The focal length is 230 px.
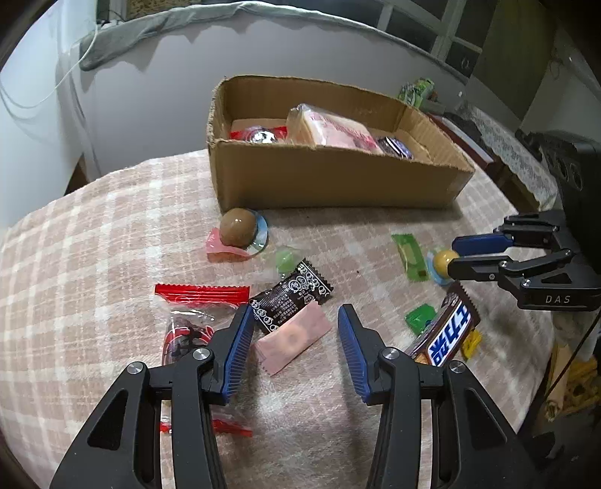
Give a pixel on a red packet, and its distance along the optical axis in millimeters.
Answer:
(203,294), 117 millimeters

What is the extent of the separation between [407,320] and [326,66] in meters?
0.713

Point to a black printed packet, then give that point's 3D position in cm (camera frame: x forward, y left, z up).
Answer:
(291, 298), at (13.6, 0.3, -2.8)

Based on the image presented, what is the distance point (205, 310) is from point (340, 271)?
3.74 inches

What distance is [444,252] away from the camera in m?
0.172

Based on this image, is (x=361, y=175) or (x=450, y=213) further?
(x=450, y=213)

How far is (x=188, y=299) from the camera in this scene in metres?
0.114

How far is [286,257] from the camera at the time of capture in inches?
5.90

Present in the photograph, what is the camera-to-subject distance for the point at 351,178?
16.2 centimetres

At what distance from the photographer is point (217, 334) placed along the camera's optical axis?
90 mm

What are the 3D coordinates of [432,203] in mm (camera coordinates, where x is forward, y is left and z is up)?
(211, -145, 50)

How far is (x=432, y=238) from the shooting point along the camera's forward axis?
200 millimetres

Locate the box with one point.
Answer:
(338, 181)

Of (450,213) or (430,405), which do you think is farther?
(450,213)

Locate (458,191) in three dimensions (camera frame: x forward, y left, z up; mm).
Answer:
(201, -177, 64)

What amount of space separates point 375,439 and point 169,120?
0.717m

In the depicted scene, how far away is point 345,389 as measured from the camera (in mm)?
117

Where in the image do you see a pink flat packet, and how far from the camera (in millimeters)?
(293,338), 127 millimeters

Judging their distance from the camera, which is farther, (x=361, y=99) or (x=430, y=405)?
(x=361, y=99)

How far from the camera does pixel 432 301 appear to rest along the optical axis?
160 mm

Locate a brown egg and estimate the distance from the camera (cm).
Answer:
(236,228), 15.2 cm
